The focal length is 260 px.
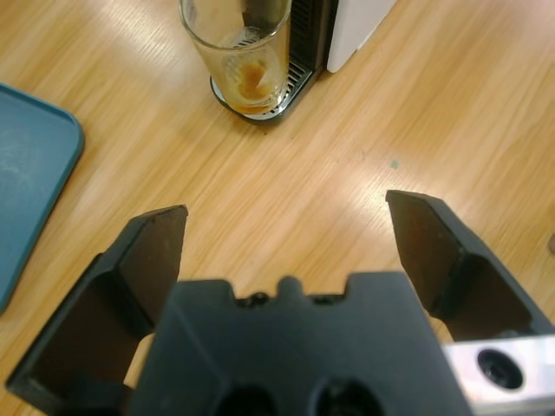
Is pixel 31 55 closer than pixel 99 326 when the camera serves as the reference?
No

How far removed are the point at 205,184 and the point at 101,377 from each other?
21.3cm

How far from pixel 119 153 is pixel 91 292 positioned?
251 mm

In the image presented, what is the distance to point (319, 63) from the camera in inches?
9.53

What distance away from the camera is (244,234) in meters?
0.256

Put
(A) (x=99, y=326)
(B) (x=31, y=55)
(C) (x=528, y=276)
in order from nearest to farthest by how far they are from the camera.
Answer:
(A) (x=99, y=326)
(C) (x=528, y=276)
(B) (x=31, y=55)

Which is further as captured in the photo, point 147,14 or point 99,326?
point 147,14

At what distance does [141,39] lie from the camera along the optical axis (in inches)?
11.03

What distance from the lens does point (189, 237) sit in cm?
25.7

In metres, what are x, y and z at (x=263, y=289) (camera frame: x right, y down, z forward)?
(-0.019, 0.063, 0.249)

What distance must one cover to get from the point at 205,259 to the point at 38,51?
31.1 centimetres

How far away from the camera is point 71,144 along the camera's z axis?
266 mm

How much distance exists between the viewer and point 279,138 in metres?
0.266

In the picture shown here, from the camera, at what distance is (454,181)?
25.7cm

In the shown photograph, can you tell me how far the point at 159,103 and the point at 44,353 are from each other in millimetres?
281

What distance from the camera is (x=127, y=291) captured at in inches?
2.97

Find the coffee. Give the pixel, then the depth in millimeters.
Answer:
[252, 81], 193 millimeters

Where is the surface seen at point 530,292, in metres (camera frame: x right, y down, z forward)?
(0.238, 0.065, 0.243)
